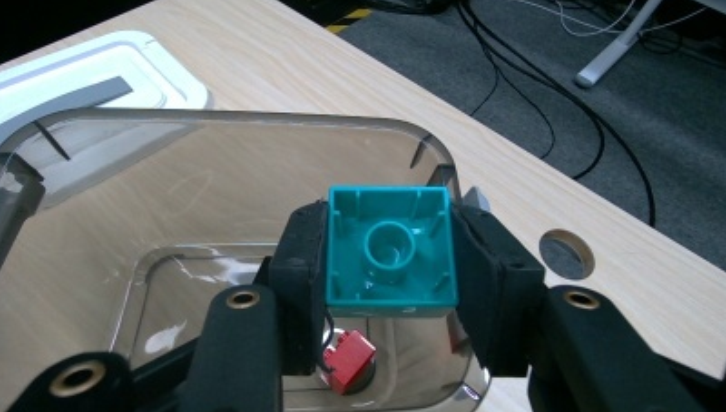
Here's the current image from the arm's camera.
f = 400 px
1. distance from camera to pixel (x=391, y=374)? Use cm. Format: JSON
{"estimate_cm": 27.7}
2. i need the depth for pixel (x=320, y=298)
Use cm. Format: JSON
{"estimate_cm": 7.8}
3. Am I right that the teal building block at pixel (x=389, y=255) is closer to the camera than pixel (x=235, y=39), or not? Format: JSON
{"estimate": true}
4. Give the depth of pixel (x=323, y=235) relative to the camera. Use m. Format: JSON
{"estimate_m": 0.086}
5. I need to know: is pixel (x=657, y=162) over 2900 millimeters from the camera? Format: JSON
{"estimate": false}
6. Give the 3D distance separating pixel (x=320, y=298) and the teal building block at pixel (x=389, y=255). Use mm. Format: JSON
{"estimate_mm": 26}
